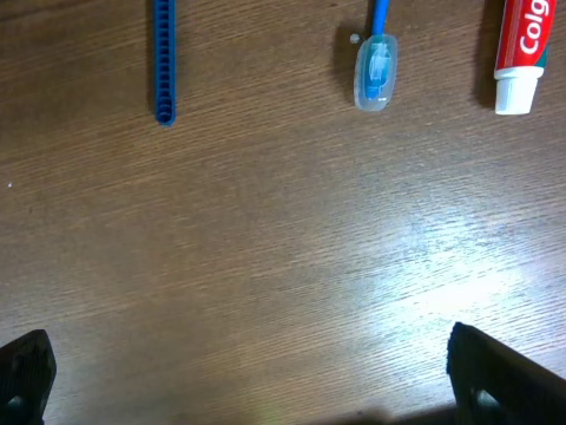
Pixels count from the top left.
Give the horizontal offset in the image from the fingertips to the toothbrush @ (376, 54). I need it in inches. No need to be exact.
Around 3 in right.
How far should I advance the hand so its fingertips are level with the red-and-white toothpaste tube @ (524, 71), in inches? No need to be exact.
Around 6 in forward.
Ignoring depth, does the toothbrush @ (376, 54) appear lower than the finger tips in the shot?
No.
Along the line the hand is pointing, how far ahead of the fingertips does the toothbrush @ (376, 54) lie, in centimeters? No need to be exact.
14 cm in the pointing direction.
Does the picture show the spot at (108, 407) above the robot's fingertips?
No.
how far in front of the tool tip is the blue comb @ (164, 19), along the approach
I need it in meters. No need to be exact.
0.16 m in the pointing direction.
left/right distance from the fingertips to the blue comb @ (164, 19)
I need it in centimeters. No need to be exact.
Probably 4 cm left.
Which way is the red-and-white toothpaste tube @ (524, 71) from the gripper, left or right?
Right, as far as I can tell.
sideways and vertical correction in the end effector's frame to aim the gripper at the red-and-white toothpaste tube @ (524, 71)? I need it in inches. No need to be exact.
The gripper should go 6 in right and 2 in up.
